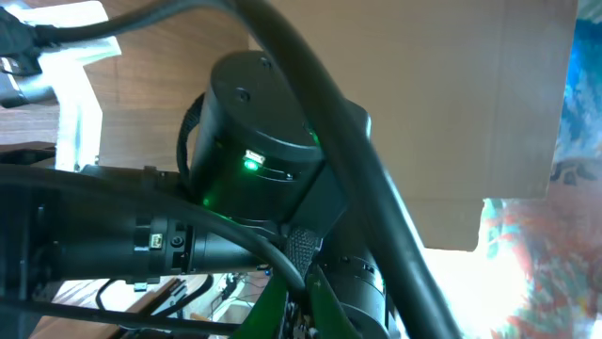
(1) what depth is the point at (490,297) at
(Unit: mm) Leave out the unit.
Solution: 2103
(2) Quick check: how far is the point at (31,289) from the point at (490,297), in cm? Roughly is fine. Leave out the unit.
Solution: 258
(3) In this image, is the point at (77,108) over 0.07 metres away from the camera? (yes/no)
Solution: yes
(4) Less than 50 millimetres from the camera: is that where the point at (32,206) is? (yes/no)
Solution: no
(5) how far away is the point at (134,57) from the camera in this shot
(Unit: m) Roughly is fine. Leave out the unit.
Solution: 0.48
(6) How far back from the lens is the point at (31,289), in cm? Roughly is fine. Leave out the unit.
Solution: 12
